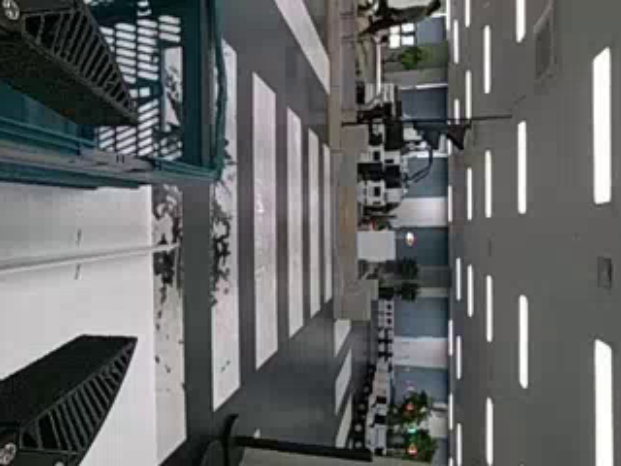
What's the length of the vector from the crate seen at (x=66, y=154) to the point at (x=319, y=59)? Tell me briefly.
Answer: Between the crate seen at (x=66, y=154) and the point at (x=319, y=59), the distance is 5.79 metres.
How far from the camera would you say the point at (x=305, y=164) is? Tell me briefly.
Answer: Seen from the camera, the point at (x=305, y=164) lies at a depth of 4.77 metres.
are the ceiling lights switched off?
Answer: no, the ceiling lights are on.
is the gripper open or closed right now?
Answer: the gripper is open.
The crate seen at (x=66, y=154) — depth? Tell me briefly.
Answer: The range from the camera to the crate seen at (x=66, y=154) is 0.23 metres.
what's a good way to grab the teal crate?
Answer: pinch it by the rim
